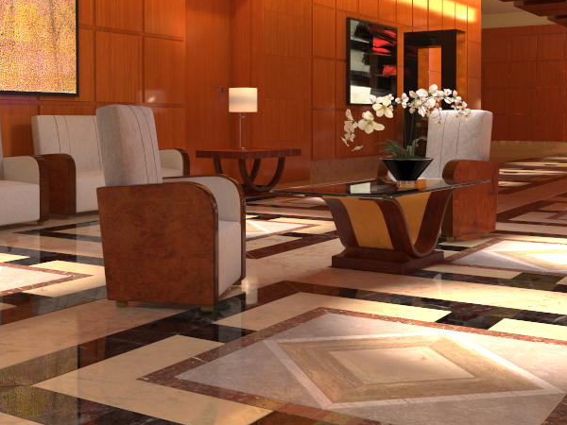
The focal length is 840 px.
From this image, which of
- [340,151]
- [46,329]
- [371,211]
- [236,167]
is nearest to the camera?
[46,329]

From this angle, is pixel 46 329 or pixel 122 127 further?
pixel 122 127

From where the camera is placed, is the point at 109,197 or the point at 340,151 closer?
the point at 109,197

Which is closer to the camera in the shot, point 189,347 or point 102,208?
point 189,347

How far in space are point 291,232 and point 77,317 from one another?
10.1ft

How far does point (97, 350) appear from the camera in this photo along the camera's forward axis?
324cm

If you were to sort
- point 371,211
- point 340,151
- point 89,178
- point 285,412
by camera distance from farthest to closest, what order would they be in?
1. point 340,151
2. point 89,178
3. point 371,211
4. point 285,412

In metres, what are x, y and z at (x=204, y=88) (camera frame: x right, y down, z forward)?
(-1.04, -1.64, 10.97)

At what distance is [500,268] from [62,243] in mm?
3010

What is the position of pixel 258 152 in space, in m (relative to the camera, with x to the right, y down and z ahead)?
(-0.29, -0.69, 9.55)

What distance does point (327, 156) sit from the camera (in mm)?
13296

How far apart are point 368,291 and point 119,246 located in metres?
1.34

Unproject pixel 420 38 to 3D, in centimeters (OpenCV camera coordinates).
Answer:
(248, -315, 1512)

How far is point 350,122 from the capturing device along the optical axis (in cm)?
541

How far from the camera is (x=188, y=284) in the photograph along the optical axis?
3.86 metres

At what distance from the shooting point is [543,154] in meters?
22.1

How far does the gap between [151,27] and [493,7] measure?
17269mm

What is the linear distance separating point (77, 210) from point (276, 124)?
4635 mm

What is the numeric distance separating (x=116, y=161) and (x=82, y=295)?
759mm

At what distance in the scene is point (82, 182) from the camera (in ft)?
24.6

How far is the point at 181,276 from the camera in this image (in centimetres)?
386

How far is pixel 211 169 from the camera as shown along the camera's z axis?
11216 millimetres

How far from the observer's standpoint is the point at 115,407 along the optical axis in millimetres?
2619
